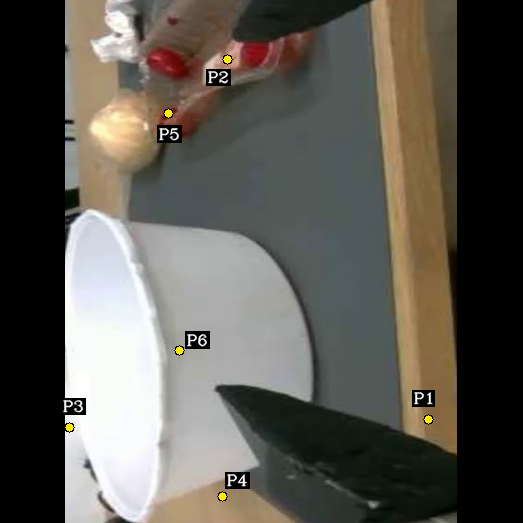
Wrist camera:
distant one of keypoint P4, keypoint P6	Keypoint P4
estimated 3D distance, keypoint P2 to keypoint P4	39.9cm
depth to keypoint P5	41.2cm
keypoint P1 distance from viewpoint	25.0cm
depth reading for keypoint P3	82.2cm
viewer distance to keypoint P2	31.5cm
